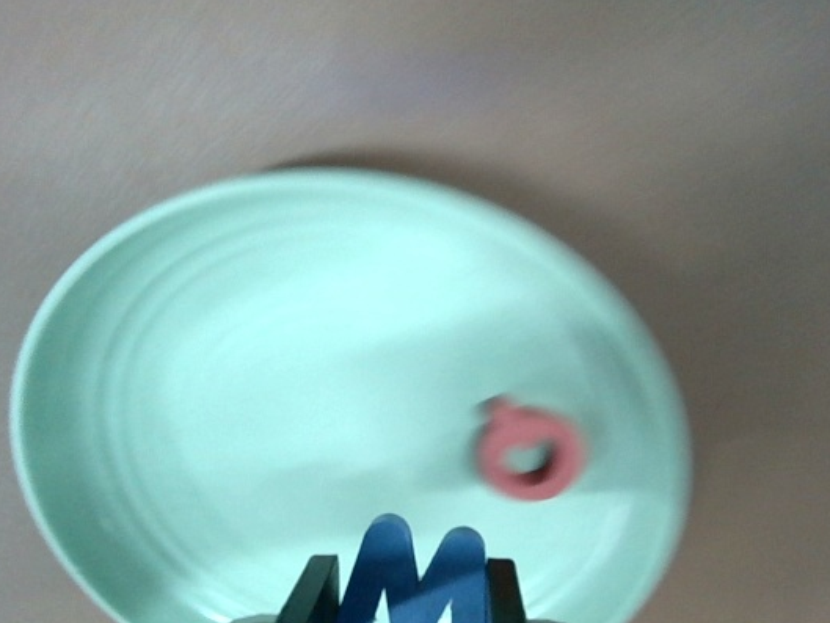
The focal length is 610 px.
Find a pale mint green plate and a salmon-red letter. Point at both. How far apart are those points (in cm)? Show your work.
Pale mint green plate: pixel (178, 391), depth ~ 19.4 cm
Salmon-red letter: pixel (531, 452), depth ~ 19.6 cm
Difference in the image plane ~ 11.5 cm
Depth difference = 19.6 - 19.4 = 0.2 cm
Distance = sqrt(difference in the image plane**2 + depth difference**2) = sqrt(11.5**2 + 0.2**2) = 11.5 cm
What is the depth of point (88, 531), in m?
0.203
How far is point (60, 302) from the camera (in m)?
0.156
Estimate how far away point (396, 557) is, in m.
0.150
